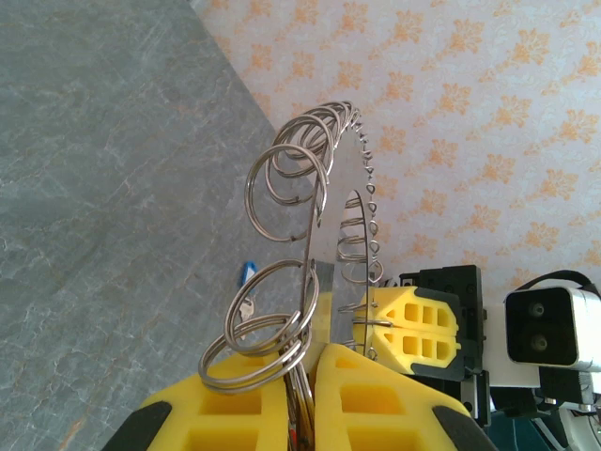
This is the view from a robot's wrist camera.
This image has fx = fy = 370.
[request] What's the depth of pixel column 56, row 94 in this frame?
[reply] 39.8 centimeters
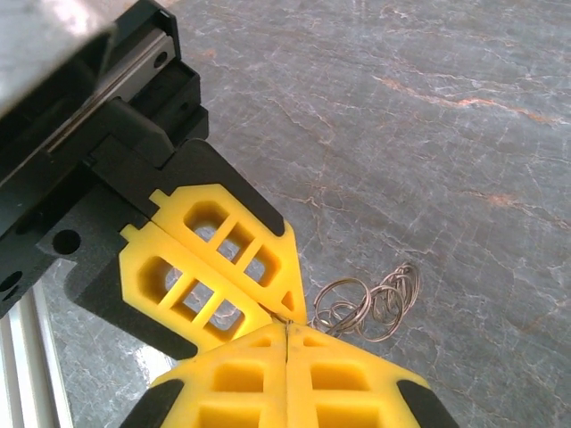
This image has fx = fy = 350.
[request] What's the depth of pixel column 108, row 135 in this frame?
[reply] 9.0 centimeters
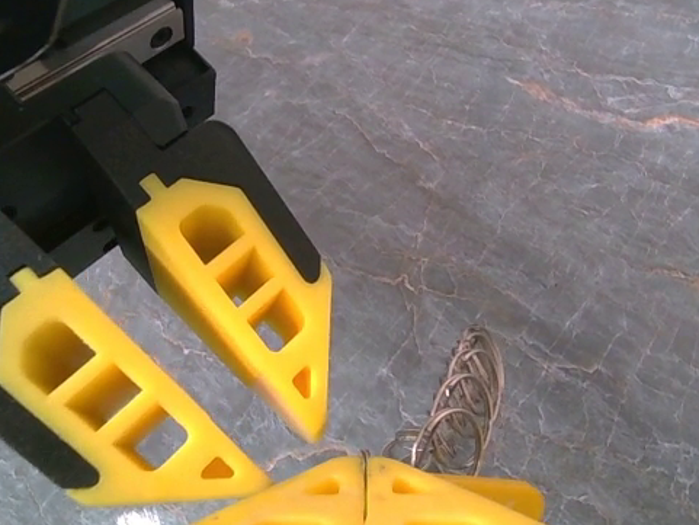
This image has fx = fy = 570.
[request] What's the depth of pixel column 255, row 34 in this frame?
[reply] 46.3 centimeters
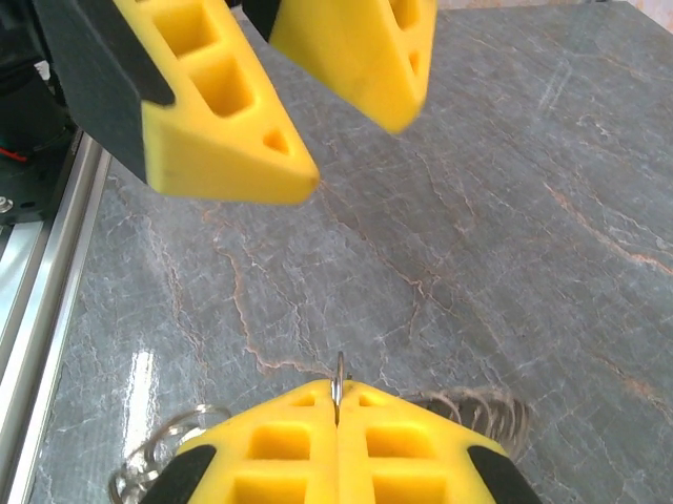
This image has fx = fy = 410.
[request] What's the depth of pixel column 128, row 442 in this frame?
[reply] 23.1 centimeters
